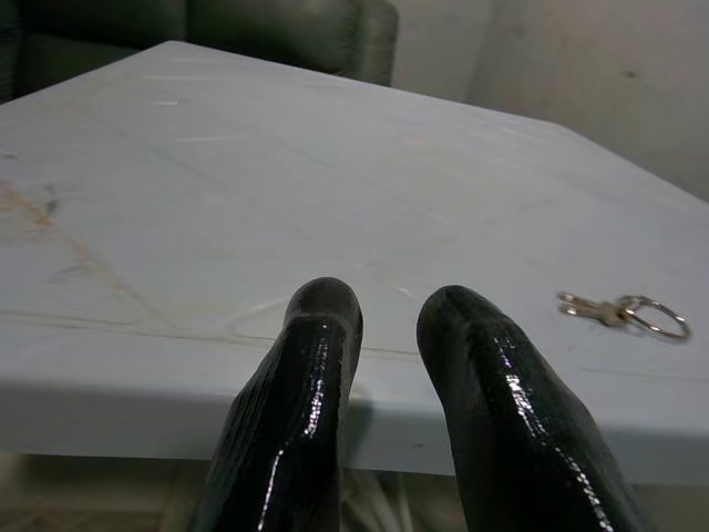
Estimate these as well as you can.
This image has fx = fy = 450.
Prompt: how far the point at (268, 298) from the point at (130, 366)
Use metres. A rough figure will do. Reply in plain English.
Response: The segment joining the point at (268, 298) and the point at (130, 366) has a length of 0.07 metres.

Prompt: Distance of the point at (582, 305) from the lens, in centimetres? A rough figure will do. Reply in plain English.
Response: The point at (582, 305) has a depth from the camera of 28 centimetres.

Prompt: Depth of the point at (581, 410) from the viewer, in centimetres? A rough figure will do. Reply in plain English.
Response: The estimated depth of the point at (581, 410) from the camera is 7 centimetres.

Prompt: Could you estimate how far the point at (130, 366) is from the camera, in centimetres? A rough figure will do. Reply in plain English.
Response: The distance between the lens and the point at (130, 366) is 17 centimetres.

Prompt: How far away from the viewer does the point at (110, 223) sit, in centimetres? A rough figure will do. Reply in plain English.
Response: The point at (110, 223) appears at a camera distance of 25 centimetres.

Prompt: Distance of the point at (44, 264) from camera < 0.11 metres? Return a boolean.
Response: False

